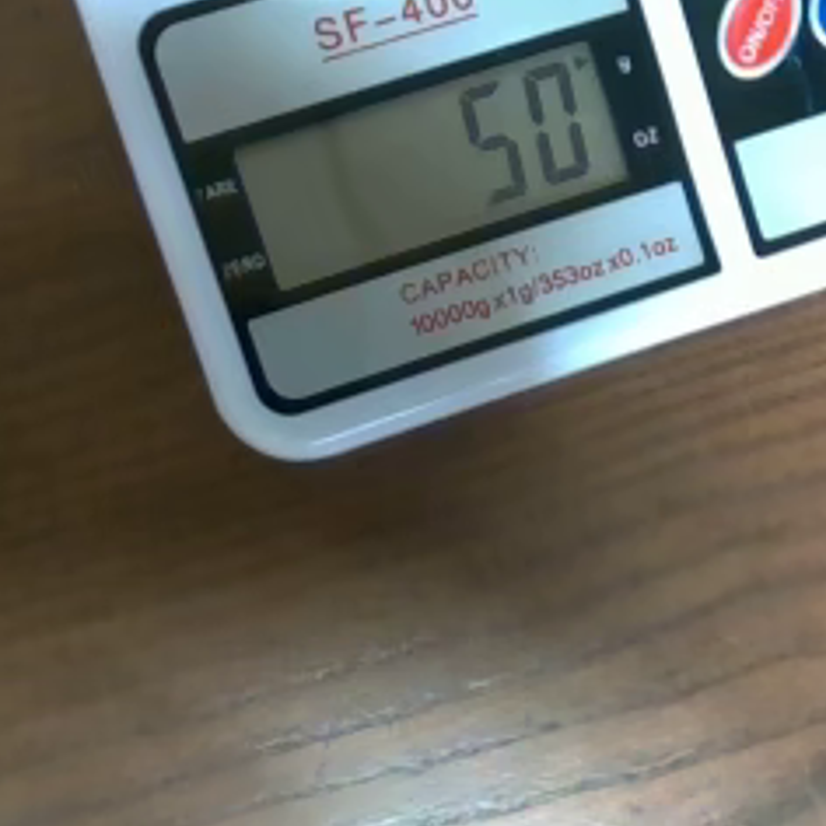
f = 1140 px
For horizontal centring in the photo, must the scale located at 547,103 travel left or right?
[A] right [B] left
[B] left
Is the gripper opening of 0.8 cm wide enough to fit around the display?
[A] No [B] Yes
[A] No
